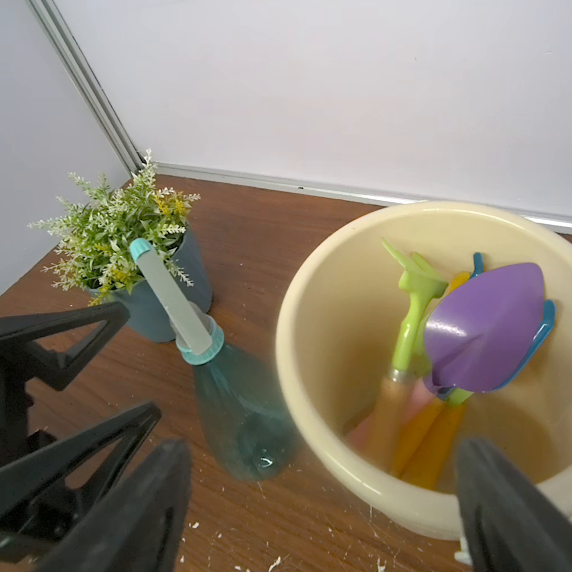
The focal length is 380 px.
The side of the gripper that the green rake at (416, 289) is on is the right.
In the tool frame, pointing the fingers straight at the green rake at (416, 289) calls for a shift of 9cm to the right and 8cm down.
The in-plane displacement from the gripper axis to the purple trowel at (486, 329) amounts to 13cm to the right and 10cm down.
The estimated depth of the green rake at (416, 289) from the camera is 31cm.
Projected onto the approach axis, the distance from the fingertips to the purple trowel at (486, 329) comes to 17cm.
